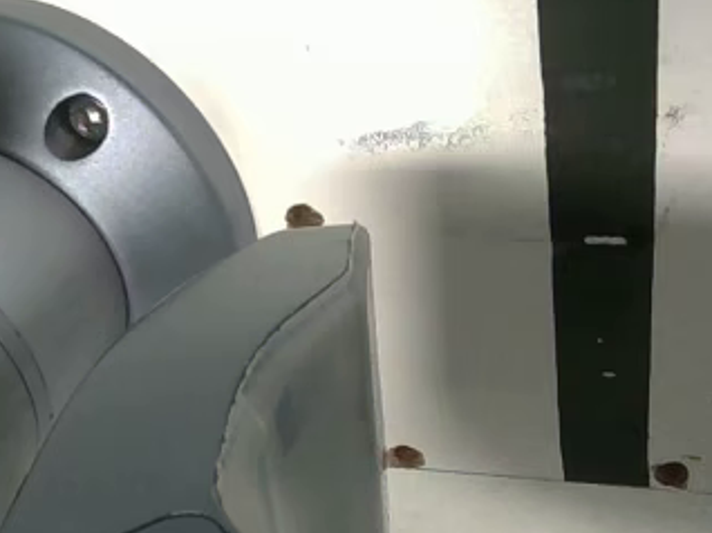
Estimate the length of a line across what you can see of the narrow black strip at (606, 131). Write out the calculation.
Real size ≈ 1.9 cm
Edge pixels: (547, 131), (654, 131)
Size in pixels = 654 - 547 = 107 px
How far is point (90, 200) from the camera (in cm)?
17.4
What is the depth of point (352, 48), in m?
0.164
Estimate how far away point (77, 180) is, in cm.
17.3
